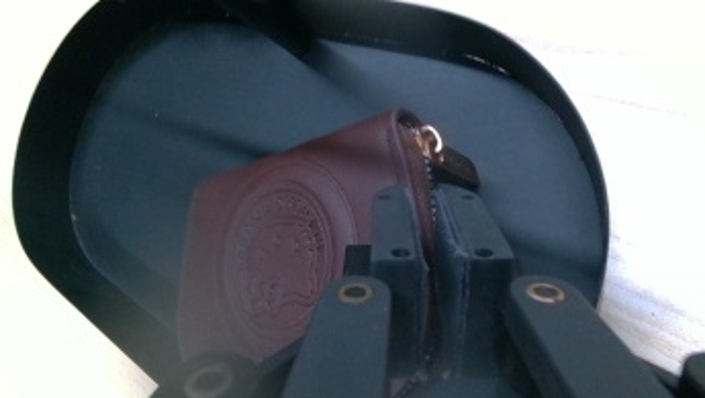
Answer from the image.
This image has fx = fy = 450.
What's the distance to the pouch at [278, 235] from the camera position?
Approximately 0.129 m.
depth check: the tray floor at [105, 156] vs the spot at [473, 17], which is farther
The tray floor at [105, 156].
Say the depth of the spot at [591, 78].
Approximately 0.134 m.
